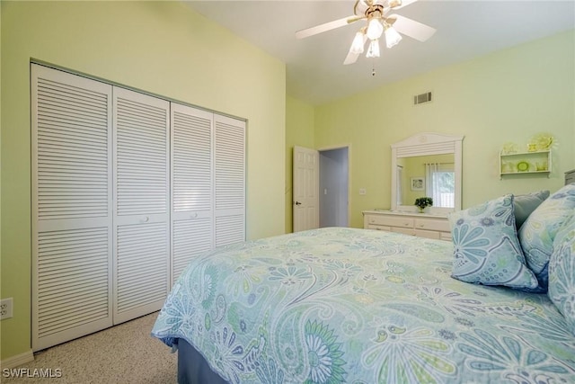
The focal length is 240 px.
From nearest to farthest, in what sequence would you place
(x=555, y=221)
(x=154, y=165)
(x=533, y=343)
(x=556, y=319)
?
(x=533, y=343) → (x=556, y=319) → (x=555, y=221) → (x=154, y=165)

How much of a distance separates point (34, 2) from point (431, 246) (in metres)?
2.99

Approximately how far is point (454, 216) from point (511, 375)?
29.3 inches

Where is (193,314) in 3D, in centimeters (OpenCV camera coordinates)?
(-43, 56, 111)

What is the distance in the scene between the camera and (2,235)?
1480 mm

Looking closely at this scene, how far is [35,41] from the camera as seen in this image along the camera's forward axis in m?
1.59

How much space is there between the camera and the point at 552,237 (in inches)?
31.3

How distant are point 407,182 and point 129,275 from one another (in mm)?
3682

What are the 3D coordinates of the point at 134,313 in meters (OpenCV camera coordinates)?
(-1.31, 1.04, 2.08)

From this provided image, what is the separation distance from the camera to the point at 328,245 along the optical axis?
5.05 feet

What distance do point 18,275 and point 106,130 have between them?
1.12m

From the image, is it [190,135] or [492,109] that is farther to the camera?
[492,109]

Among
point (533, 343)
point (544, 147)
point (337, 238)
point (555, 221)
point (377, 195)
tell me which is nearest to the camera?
point (533, 343)

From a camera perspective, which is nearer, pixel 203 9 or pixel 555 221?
pixel 555 221

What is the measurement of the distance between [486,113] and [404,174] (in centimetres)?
121

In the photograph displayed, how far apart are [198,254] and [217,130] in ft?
4.39

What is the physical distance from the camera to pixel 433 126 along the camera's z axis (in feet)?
11.4

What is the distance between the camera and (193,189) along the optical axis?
8.10 ft

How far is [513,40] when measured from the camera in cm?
274

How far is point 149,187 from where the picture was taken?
2166mm

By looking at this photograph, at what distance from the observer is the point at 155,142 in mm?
2205

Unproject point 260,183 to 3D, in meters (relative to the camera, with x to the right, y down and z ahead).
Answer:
(-0.34, -0.11, 3.09)

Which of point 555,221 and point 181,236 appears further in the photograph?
point 181,236
